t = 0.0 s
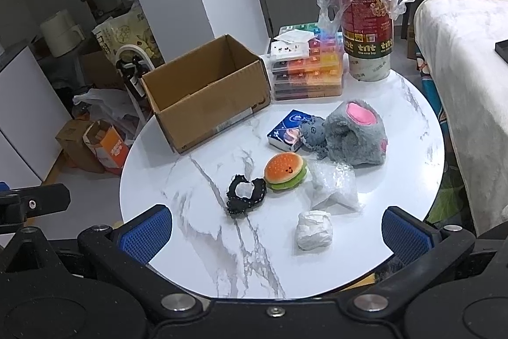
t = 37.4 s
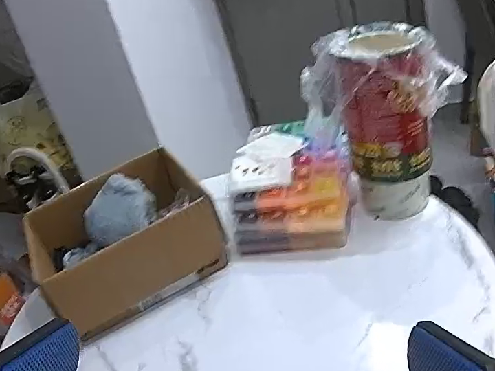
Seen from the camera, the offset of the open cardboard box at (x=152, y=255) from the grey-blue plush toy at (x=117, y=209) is 51 millimetres to the right, 48 millimetres down and 60 millimetres back.
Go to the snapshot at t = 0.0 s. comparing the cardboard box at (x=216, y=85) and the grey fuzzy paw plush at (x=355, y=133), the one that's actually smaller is the grey fuzzy paw plush.
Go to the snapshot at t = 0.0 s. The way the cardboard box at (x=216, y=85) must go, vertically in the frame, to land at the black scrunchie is down.
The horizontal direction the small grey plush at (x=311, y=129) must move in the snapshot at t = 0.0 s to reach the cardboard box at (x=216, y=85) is left.
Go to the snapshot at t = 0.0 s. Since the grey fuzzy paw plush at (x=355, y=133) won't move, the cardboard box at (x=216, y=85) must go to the right in the image to meet it.
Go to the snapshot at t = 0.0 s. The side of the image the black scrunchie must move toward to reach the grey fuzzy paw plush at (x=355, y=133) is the right.
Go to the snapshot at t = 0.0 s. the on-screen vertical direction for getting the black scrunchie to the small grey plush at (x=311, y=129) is up
